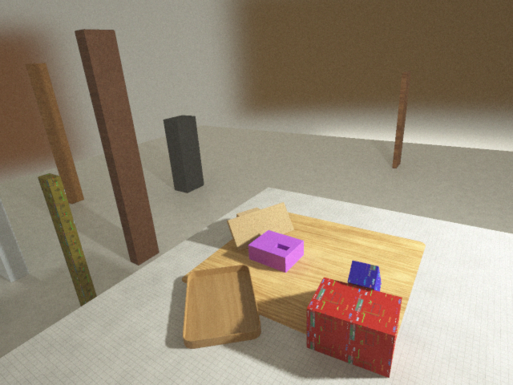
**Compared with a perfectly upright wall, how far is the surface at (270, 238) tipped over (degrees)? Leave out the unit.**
90

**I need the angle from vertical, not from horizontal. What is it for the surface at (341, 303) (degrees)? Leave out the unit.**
90

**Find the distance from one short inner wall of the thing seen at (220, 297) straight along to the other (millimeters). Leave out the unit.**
193

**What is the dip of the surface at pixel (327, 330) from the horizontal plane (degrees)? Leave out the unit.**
90

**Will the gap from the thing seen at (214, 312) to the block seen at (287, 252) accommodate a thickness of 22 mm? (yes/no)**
Yes.

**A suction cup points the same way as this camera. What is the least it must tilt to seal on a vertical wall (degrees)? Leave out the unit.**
23

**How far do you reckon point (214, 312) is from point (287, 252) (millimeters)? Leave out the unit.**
205

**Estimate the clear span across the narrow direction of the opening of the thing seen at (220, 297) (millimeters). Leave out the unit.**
130

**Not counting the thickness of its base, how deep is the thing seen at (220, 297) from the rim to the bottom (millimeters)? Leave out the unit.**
16

